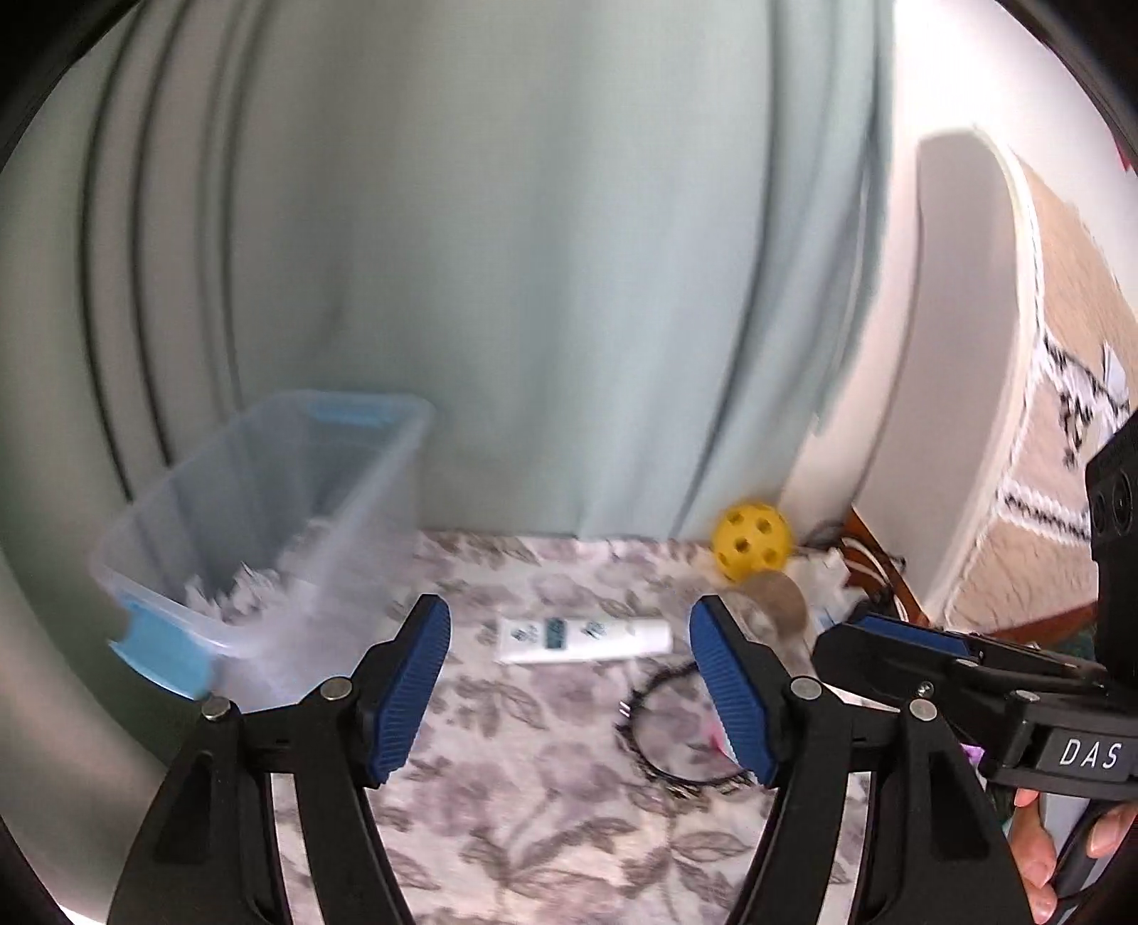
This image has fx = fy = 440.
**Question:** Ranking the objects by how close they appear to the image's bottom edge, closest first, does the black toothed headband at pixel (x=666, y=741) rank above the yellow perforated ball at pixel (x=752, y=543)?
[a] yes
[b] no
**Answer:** a

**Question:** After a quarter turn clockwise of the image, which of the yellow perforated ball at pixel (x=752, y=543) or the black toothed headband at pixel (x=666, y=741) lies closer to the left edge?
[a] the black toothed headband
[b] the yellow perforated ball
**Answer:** a

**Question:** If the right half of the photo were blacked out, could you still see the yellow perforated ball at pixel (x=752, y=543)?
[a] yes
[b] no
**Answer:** b

